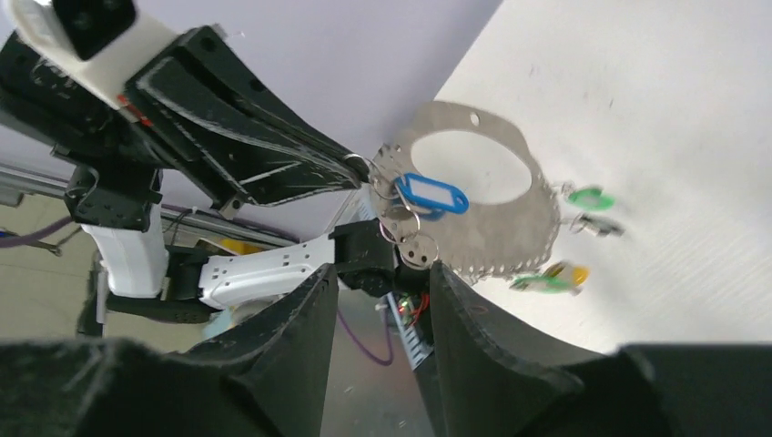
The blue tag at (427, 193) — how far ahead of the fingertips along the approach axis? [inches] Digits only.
3.4

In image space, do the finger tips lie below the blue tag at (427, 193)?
yes

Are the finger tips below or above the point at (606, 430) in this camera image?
above

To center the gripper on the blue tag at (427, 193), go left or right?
right

